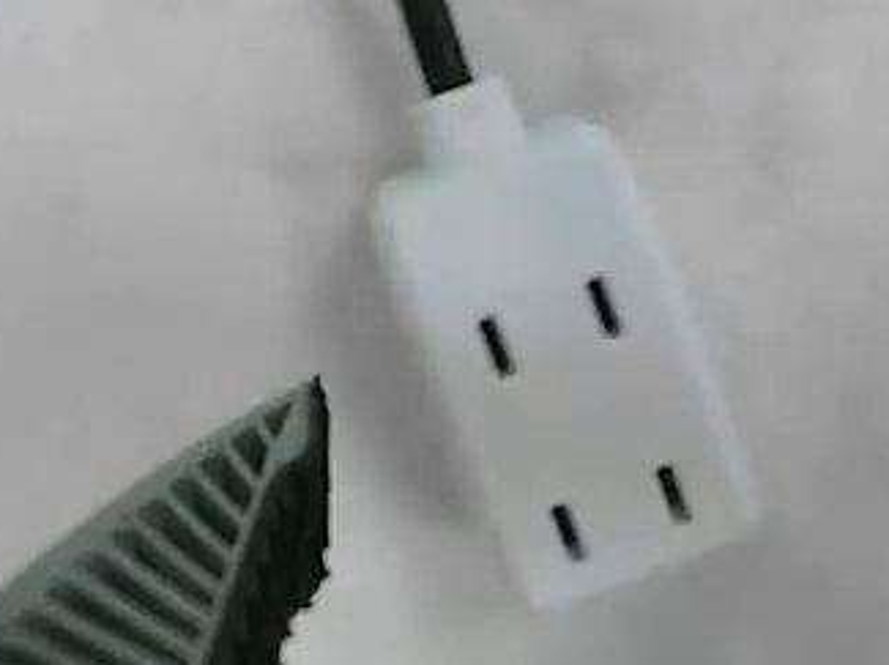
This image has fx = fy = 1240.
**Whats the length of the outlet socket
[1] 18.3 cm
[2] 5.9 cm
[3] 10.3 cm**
2

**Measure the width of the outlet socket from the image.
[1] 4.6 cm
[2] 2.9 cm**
2

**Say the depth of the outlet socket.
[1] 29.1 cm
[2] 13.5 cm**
2

